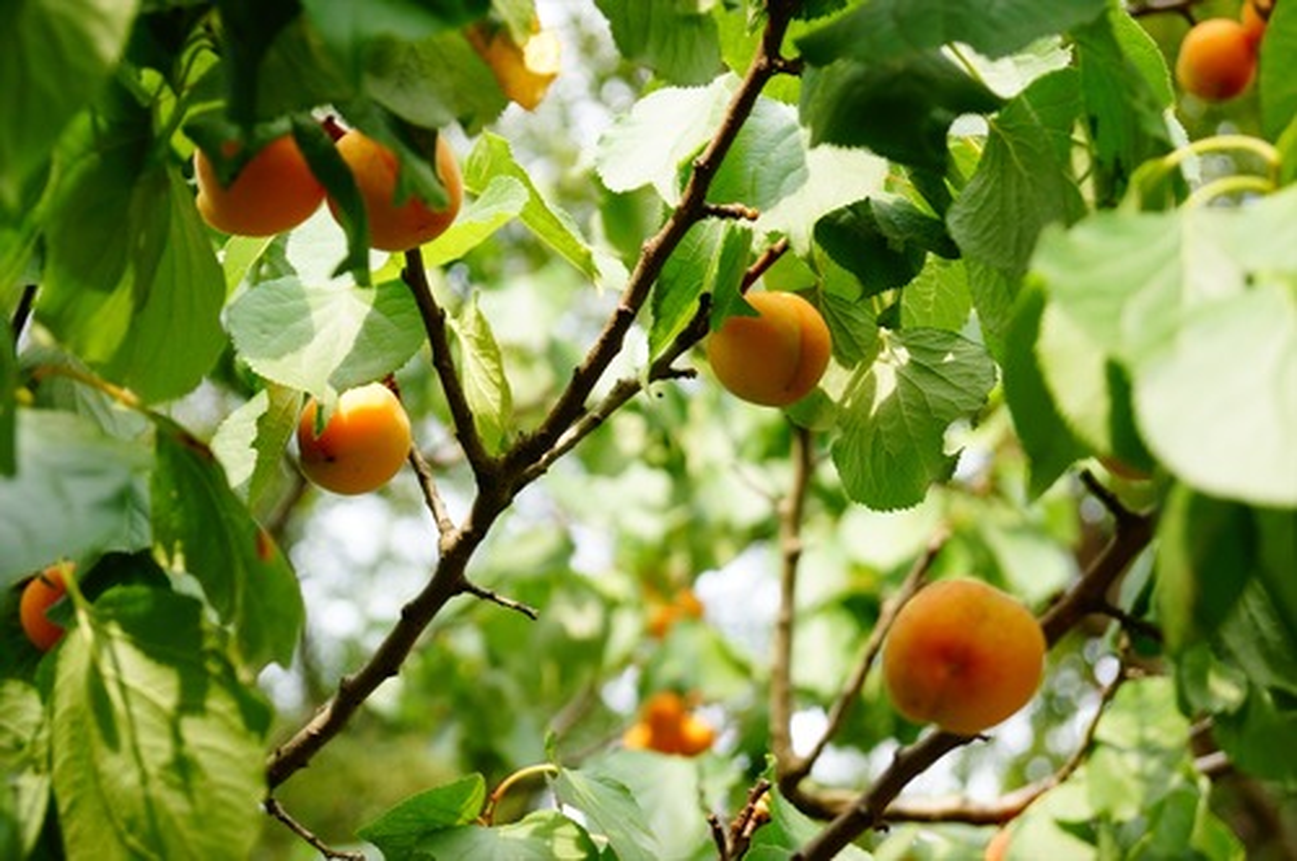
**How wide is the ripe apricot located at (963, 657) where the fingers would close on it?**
0.041 metres

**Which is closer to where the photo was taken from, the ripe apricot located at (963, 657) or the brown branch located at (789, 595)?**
the ripe apricot

